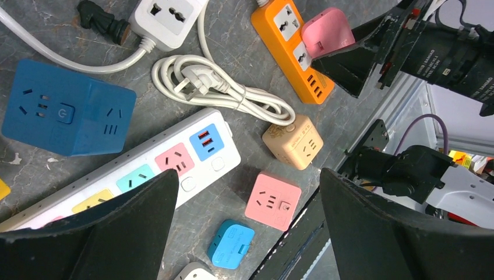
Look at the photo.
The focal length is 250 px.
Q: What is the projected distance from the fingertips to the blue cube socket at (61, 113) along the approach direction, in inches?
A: 1.8in.
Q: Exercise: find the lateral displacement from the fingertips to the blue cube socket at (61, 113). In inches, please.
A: 5.1in to the left.
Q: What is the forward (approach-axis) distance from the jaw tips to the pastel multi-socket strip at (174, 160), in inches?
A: 3.0in.
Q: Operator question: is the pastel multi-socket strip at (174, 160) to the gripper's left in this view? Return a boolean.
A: True
